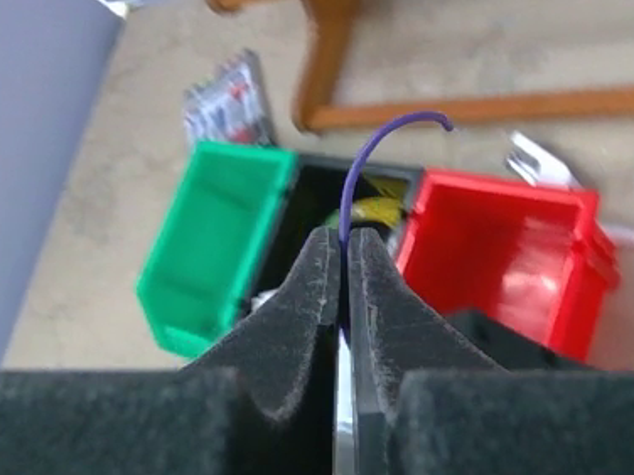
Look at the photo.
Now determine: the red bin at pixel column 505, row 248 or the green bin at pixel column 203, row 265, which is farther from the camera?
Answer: the green bin
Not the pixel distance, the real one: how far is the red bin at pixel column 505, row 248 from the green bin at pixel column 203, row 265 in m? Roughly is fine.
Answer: approximately 0.26 m
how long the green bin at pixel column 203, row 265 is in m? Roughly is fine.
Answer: approximately 0.18 m
